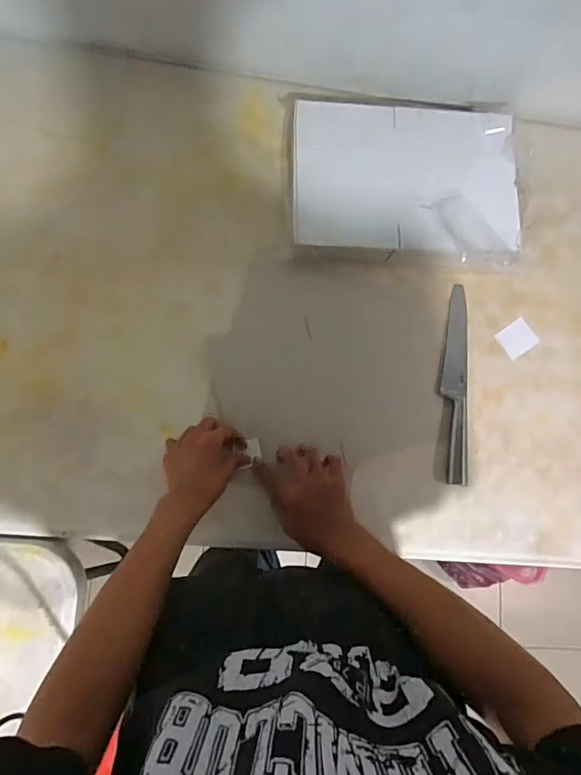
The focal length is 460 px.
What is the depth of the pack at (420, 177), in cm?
71.9
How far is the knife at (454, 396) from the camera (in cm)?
71.2
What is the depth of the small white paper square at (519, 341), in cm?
75.2
